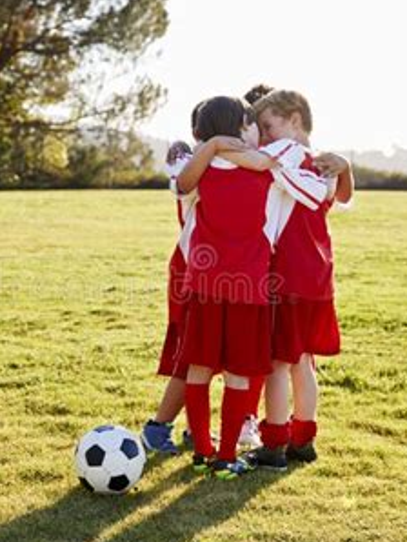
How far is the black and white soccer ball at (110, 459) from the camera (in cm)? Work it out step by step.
Edge pixels: (73, 458), (146, 458)
Physical size ≈ 27.1 cm
Size in pixels = 146 - 73 = 73 px
Focal length ≈ 1020 px
Distance = focal length * physical size / size in pixels = 1020 * 27.1 / 73 = 378.7 cm
